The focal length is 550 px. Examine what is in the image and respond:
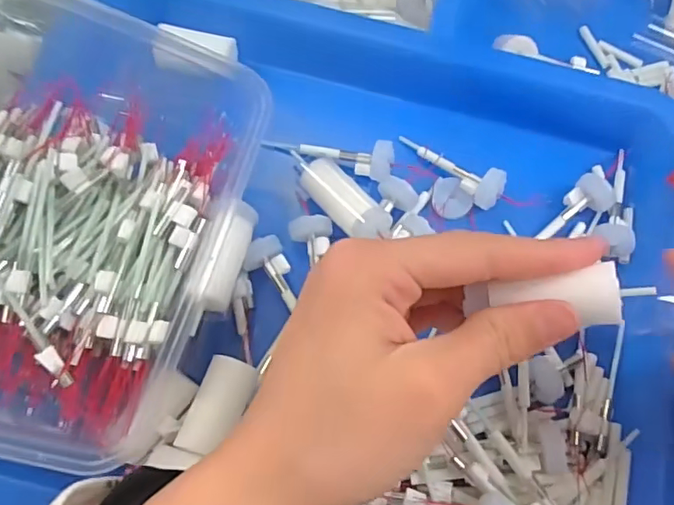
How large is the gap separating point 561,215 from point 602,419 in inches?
3.99

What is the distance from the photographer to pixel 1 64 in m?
0.300

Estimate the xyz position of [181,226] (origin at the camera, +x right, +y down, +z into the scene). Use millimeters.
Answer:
(-63, -10, 232)

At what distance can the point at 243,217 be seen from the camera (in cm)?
25.2

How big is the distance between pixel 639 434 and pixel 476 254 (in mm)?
127

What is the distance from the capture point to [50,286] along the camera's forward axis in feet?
0.707

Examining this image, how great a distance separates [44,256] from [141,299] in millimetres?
39

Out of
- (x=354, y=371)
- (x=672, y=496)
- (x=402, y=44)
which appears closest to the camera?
(x=354, y=371)

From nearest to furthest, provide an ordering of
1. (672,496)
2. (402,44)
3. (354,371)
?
(354,371) < (672,496) < (402,44)

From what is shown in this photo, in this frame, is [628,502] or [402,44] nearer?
[628,502]

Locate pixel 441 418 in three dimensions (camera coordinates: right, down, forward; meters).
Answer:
(0.030, 0.047, 0.152)

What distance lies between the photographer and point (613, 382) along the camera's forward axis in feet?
0.805

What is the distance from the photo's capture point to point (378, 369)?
151 millimetres

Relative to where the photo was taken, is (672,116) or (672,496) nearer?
(672,496)

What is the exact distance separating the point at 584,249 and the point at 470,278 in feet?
0.128

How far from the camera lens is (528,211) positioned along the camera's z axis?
28.2cm

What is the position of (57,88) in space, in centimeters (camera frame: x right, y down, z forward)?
(-12.3, -7.3, 26.0)

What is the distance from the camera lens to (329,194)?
26.6cm

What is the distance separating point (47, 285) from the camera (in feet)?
0.703

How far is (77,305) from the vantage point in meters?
0.223

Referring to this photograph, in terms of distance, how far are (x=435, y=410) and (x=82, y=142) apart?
0.190 metres
